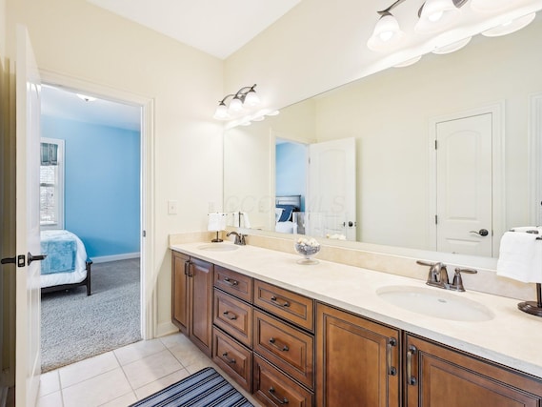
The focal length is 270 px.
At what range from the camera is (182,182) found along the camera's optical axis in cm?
260

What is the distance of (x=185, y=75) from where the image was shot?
2.63 meters

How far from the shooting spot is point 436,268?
4.17 ft

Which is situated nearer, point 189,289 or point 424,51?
point 424,51

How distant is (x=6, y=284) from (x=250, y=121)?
215 centimetres

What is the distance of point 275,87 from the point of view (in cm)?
233

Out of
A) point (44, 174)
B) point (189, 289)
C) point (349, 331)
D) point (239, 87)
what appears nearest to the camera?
point (349, 331)

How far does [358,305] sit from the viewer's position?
3.47 ft

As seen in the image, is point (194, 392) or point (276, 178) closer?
point (194, 392)

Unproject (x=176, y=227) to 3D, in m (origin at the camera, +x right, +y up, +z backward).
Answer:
(-0.87, -0.22, -2.57)

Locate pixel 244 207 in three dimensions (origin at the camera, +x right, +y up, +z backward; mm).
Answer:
(-257, -38, -2708)

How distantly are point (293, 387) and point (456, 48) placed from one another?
185 cm

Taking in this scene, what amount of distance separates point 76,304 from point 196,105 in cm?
262

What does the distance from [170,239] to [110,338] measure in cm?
97

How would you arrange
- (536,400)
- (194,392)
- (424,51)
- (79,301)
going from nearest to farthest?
(536,400)
(424,51)
(194,392)
(79,301)

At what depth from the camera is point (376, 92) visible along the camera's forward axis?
165 cm

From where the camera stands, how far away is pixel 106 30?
2.20 m

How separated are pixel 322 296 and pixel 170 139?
6.62ft

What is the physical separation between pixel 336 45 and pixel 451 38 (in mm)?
729

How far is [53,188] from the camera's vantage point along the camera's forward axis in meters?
4.76

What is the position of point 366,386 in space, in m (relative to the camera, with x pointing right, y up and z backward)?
(0.37, -0.70, -1.02)

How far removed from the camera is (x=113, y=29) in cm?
224

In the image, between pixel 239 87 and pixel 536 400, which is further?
pixel 239 87
